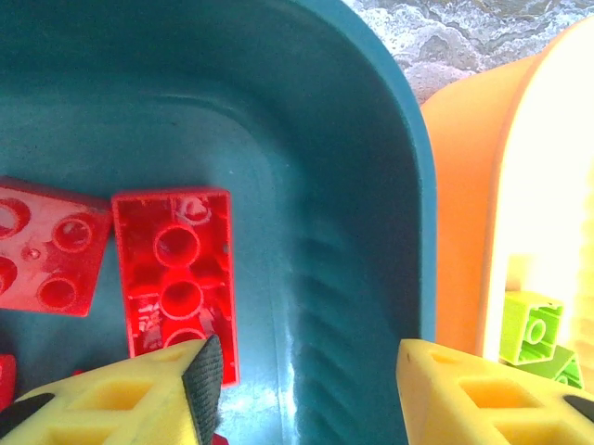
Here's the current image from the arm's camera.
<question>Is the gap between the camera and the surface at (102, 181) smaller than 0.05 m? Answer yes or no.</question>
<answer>No</answer>
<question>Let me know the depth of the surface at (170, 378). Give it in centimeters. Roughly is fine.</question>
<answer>Depth: 7 cm.</answer>
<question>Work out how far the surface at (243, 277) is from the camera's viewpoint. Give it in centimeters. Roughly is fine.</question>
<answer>14 cm from the camera.</answer>
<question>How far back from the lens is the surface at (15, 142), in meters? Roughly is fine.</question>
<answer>Looks like 0.10 m.</answer>
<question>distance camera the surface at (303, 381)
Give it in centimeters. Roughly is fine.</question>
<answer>15 cm.</answer>
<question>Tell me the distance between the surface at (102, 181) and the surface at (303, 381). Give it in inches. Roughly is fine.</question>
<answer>Just about 4 in.</answer>
